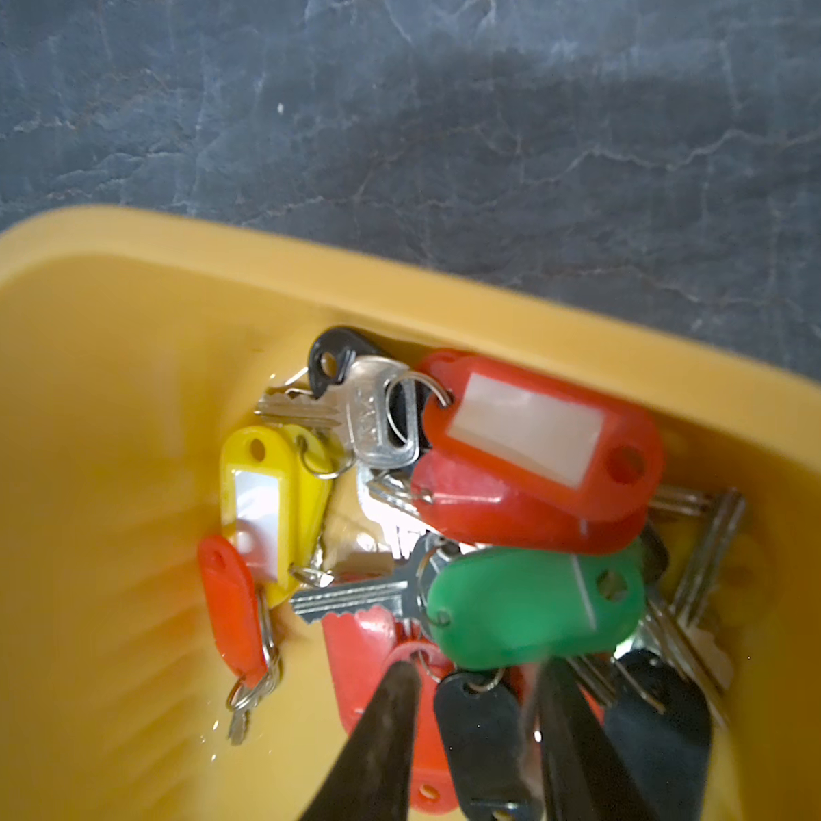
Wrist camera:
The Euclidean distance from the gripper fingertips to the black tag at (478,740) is 2.6 centimeters.
